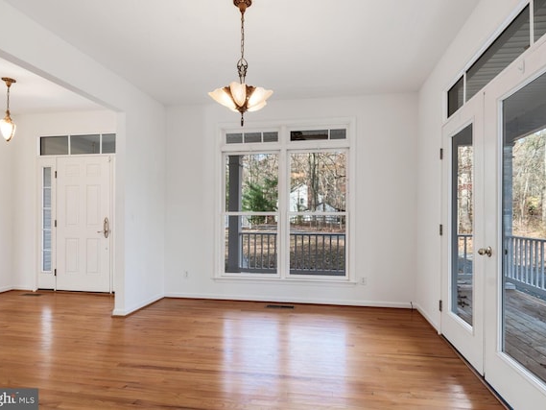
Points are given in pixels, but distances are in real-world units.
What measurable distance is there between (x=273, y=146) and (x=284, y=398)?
339 cm

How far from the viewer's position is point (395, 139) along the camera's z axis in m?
4.45

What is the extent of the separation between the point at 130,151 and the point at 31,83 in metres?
1.46

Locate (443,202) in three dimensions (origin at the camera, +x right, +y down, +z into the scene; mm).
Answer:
(1758, -29, 3315)

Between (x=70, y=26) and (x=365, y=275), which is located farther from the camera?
(x=365, y=275)

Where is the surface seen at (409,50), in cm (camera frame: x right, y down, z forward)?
(139, -157, 329)

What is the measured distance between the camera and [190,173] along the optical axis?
16.4 ft

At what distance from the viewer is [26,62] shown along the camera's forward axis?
2.81 meters

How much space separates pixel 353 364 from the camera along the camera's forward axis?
8.97ft

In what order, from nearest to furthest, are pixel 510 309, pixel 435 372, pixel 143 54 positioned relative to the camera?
pixel 510 309 → pixel 435 372 → pixel 143 54

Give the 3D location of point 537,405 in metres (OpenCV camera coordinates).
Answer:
(1.46, 1.11, 1.77)

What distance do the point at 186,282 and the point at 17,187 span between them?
11.0 feet

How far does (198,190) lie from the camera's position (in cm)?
496

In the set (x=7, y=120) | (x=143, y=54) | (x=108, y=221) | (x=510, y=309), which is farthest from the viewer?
(x=108, y=221)

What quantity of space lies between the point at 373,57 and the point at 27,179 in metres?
5.68

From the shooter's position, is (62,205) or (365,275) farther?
(62,205)

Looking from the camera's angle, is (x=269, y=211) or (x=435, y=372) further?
(x=269, y=211)

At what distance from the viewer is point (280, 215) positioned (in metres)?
4.78

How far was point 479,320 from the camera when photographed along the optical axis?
8.11 feet

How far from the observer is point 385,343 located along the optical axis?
3.18 meters

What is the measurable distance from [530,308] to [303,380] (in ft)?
5.20

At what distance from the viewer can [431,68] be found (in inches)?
145

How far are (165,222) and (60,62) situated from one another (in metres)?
2.52
